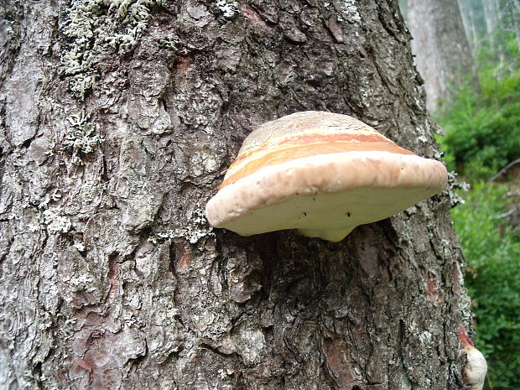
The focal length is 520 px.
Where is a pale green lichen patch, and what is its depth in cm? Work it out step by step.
Location: (81, 137)
Edge pixels: (80, 164), (83, 113)
Size in pixels = √((83 − 80)² + (164 − 113)²) = 51 px
True size ≈ 4.3 cm
Distance from the camera = focal length × true size / size in pixels = 520 × 4.3 / 51 = 43.8 cm
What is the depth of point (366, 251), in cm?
47.5
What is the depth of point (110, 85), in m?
0.442
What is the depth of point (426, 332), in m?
0.487
